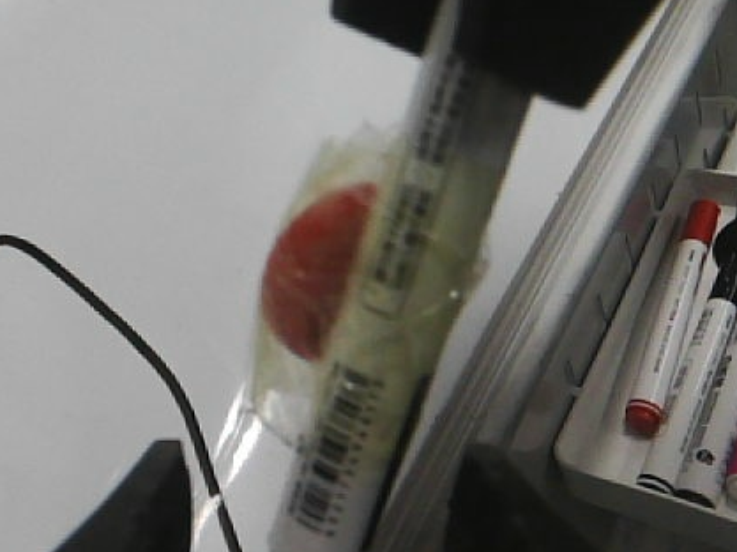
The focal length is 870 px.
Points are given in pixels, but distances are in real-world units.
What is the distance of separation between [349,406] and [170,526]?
30mm

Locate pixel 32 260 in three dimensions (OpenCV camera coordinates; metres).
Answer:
(-0.084, -0.004, 0.216)

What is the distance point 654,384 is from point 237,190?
9.59 inches

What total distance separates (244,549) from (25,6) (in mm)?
159

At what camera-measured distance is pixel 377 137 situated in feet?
0.415

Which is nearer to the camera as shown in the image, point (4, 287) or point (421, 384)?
point (421, 384)

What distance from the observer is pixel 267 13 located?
0.271 meters

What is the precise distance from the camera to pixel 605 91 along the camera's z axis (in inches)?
12.47

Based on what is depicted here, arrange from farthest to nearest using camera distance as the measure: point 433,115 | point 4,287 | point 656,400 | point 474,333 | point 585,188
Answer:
point 656,400 → point 585,188 → point 474,333 → point 4,287 → point 433,115

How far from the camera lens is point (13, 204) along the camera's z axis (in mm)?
219

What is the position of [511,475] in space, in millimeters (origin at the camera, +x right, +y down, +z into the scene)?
(17, 24, 106)

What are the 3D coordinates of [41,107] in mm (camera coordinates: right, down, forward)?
(-88, -46, 231)

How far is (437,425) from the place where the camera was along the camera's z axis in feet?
0.789

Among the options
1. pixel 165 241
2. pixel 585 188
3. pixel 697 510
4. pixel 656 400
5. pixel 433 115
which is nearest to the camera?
pixel 433 115

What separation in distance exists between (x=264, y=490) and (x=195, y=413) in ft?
0.085

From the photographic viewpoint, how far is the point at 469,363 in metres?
0.252

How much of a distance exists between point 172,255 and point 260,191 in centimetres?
3.3

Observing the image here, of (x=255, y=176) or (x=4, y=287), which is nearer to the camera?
(x=4, y=287)

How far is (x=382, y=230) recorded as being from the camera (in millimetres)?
111

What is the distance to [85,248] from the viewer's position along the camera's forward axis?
0.222m

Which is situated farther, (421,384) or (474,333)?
(474,333)

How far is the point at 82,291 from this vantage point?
0.712 feet

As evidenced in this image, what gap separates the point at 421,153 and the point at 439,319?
2.2 cm
